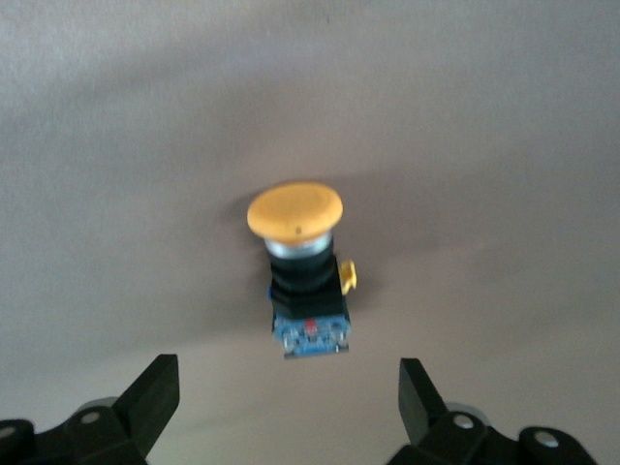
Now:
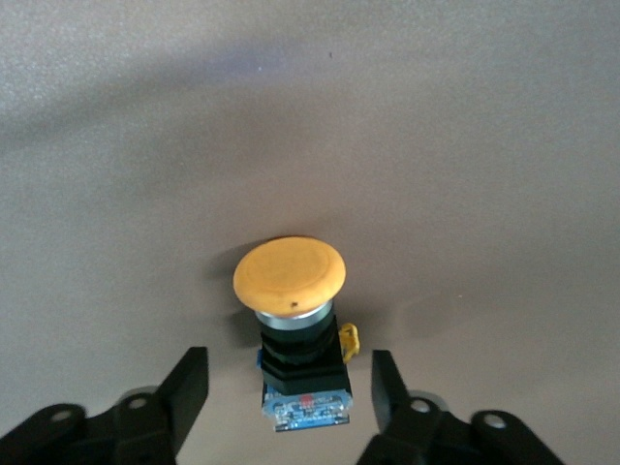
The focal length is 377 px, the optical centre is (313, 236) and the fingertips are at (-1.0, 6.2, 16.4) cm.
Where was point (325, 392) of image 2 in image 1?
[327, 318]
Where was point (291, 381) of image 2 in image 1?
[296, 307]
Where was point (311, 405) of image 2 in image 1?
[314, 331]
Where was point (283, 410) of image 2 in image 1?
[290, 336]
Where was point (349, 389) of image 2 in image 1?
[347, 317]
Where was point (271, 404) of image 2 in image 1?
[280, 331]
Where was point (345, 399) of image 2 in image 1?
[344, 327]
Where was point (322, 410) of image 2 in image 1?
[324, 337]
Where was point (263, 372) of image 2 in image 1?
[273, 302]
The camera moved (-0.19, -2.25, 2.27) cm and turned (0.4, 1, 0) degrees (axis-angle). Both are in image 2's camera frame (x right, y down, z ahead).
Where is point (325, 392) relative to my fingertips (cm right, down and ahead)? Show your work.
Same point in image 1: (327, 318)
Lens distortion: small
Without the rotation = (327, 318) rotated by (-0.4, -1, 0) degrees = (320, 321)
Disparity in y = 321 - 392 = -71 px
Pixels from centre = 321 - 236 = 85 px
Depth = (focal length * move down - pixels from centre * move ahead) / disparity = (377 * (-2.25) - 85 * 2.27) / (-71) = (-848.25 - 192.95) / (-71) = -1041.2 / (-71) = 14.7 cm
Right of the camera = (x - centre x) * depth / focal length = (325 - 313) * 14.7 / 377 = 0.5 cm
Down from the camera = (y - centre y) * depth / focal length = (392 - 236) * 14.7 / 377 = 6.1 cm
From the fingertips = (right, down, depth) - fingertips = (0.5, 6.1, 14.7) - (-1.0, 6.2, 16.4) = (1.5, -0.1, -1.7) cm
Between the fingers? yes
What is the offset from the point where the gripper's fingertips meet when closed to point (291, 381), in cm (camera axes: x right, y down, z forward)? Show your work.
Same point in image 1: (296, 307)
Lens distortion: small
Without the rotation = (296, 307) rotated by (-0.4, -1, 0) degrees = (289, 310)
Disparity in y = 310 - 381 = -71 px
Pixels from centre = 310 - 236 = 74 px
Depth = (focal length * move down - pixels from centre * move ahead) / disparity = (377 * (-2.25) - 74 * 2.27) / (-71) = (-848.25 - 167.98) / (-71) = -1016.23 / (-71) = 14.3 cm
Right of the camera = (x - centre x) * depth / focal length = (291 - 313) * 14.3 / 377 = -0.8 cm
Down from the camera = (y - centre y) * depth / focal length = (381 - 236) * 14.3 / 377 = 5.5 cm
From the fingertips = (right, down, depth) - fingertips = (-0.8, 5.5, 14.3) - (-1.0, 6.2, 16.4) = (0.2, -0.7, -2.1) cm
Between the fingers? yes
